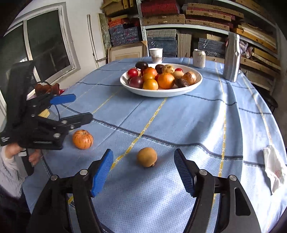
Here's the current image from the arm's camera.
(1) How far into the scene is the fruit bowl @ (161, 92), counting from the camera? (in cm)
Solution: 23.2
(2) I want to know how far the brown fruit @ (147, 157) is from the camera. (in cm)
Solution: 14.1
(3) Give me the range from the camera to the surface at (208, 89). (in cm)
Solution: 29.1
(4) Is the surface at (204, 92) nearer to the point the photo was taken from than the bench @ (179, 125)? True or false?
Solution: false
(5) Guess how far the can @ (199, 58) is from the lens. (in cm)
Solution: 40.9
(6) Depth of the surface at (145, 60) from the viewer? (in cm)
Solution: 60.2
